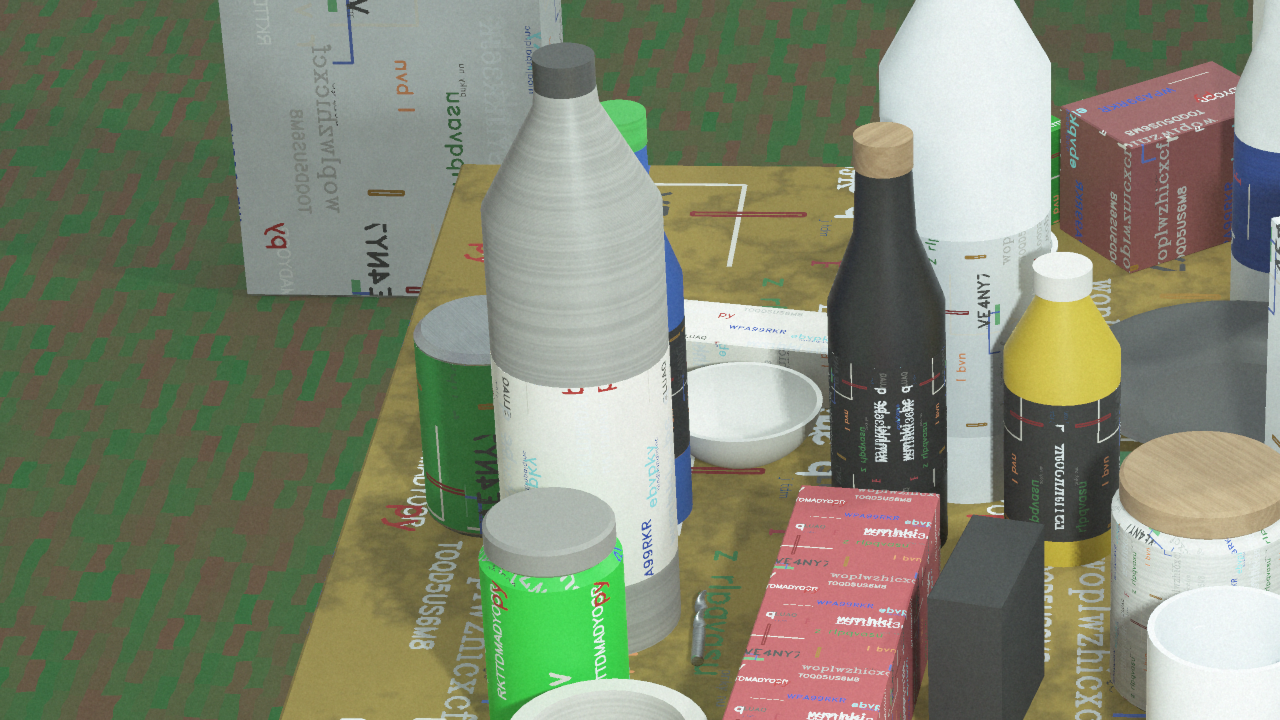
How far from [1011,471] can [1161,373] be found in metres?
0.206

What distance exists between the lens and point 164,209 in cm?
416.3

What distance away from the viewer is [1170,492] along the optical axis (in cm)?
201.6

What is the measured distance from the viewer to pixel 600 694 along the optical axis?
201.9 cm

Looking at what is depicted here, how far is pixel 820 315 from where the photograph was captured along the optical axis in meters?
2.370

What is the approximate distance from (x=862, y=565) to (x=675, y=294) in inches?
7.87

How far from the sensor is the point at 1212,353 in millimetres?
2371

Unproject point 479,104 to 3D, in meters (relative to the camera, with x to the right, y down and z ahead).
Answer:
(-0.146, -0.232, 3.867)

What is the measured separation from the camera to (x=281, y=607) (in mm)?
3497

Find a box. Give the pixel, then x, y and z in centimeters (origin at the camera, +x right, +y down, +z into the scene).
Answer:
(1150,167), at (29.3, -11.1, 244.9)

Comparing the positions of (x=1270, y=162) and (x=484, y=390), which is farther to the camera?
(x=1270, y=162)

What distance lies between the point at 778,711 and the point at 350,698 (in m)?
0.258

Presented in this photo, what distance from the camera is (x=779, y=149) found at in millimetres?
4222

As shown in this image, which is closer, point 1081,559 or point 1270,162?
point 1081,559

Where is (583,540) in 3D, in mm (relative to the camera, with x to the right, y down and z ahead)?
(-27, 85, 2010)

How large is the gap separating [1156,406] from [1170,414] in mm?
12

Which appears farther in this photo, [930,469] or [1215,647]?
[930,469]

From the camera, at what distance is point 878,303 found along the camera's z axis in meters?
2.134
